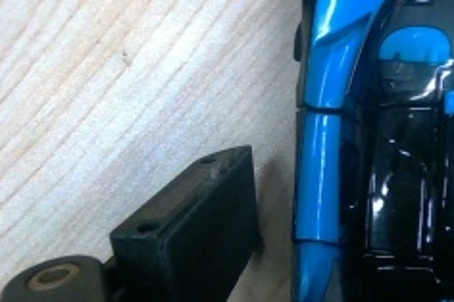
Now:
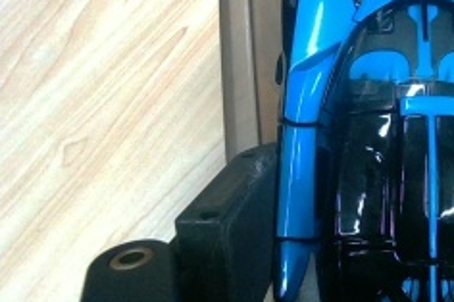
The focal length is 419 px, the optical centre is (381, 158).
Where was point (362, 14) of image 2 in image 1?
moved
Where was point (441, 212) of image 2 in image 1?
moved
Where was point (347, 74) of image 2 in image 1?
moved
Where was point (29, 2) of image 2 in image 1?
out of view
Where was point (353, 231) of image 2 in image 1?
moved
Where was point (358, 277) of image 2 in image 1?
moved
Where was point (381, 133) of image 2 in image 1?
moved
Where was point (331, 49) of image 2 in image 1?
moved
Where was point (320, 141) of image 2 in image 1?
moved
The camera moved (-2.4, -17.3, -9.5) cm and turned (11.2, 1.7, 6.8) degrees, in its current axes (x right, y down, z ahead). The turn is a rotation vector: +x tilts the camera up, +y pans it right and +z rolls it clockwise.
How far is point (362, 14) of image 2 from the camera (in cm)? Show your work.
Match in image 1: it moved, so can't triangulate
Depth by eye ≈ 9.0 cm
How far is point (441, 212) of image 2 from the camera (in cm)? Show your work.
Match in image 1: it moved, so can't triangulate
Depth by eye ≈ 7.8 cm
